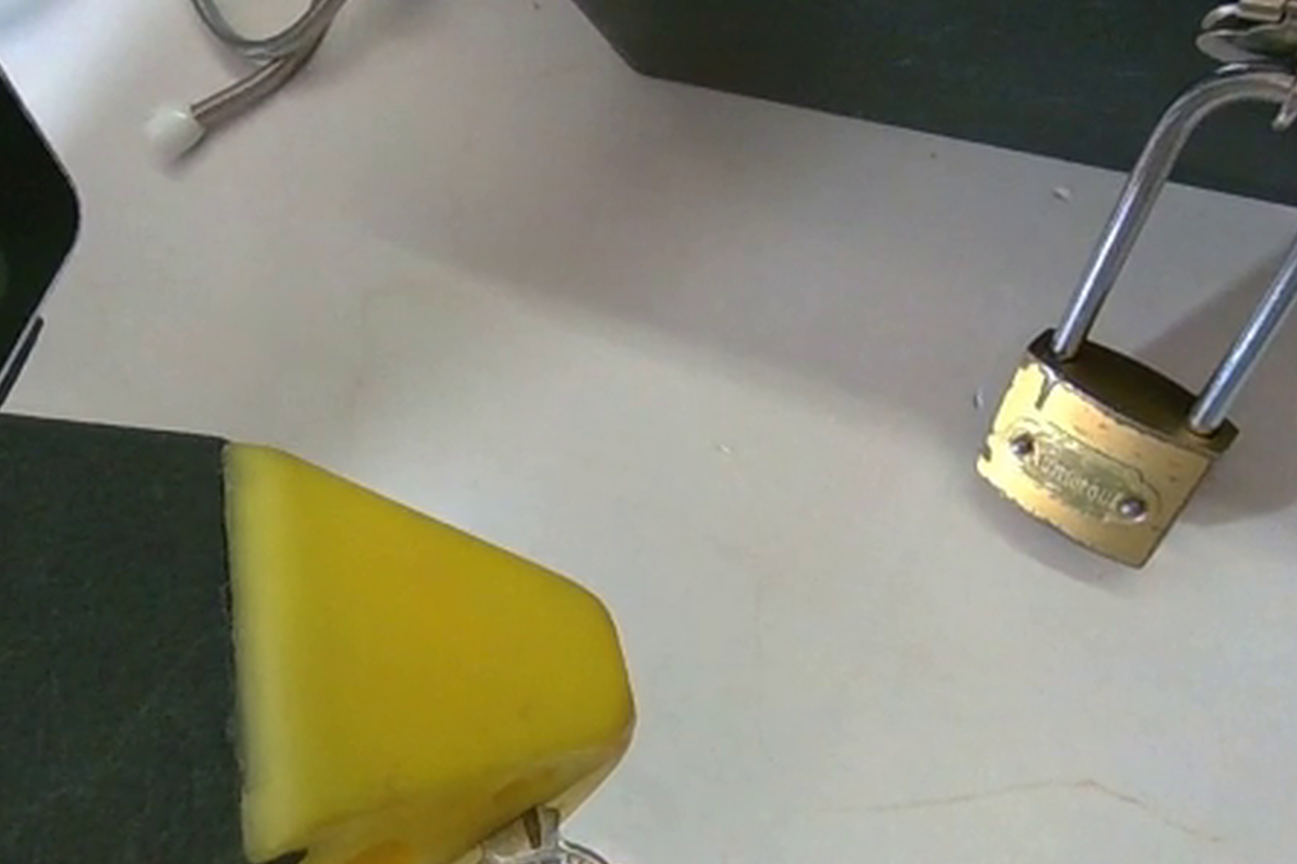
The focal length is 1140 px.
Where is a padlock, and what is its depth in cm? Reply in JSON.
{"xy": [1097, 449], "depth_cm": 16.3}
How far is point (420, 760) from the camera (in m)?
0.086
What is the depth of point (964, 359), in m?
0.192
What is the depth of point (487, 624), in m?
0.097
